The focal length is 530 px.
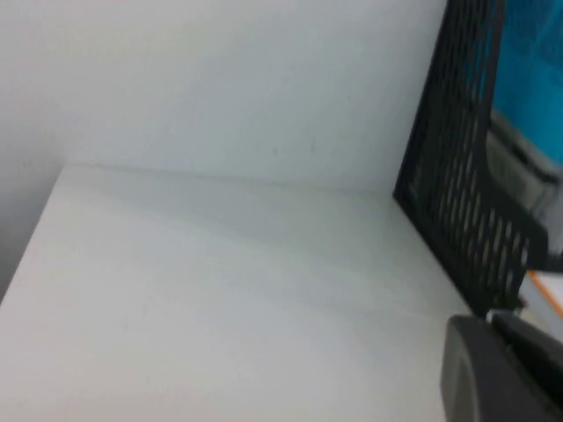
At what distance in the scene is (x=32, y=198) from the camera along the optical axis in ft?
2.000

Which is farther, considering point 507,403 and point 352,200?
point 352,200

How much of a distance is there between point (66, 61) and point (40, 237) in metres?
0.190

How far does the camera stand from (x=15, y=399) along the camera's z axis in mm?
323

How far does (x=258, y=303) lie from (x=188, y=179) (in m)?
0.232

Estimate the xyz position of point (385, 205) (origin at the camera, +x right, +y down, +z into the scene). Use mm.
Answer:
(135, -16, 665)

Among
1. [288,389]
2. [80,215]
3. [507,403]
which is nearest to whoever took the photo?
[507,403]

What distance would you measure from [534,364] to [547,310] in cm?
32.5

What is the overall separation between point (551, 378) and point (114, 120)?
1.836 feet

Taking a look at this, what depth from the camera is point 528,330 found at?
101 mm

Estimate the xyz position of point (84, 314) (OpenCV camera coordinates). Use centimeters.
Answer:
(-14.4, 7.2, 40.0)

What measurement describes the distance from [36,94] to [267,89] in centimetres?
24.1

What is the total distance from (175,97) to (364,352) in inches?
13.27

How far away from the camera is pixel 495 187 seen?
491 mm

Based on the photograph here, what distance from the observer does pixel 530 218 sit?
17.56 inches

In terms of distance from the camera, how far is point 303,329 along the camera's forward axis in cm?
43.3

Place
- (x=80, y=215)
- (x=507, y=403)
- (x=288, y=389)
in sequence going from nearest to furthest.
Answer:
(x=507, y=403) < (x=288, y=389) < (x=80, y=215)

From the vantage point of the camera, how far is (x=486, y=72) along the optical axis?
0.508 metres

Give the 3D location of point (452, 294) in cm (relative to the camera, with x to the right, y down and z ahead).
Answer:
(17.0, 7.4, 52.0)

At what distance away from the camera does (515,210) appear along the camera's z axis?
464 mm

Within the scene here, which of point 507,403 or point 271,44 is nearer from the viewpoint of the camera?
point 507,403

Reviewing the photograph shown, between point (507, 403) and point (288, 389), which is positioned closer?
point (507, 403)

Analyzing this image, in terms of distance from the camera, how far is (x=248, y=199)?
615 millimetres
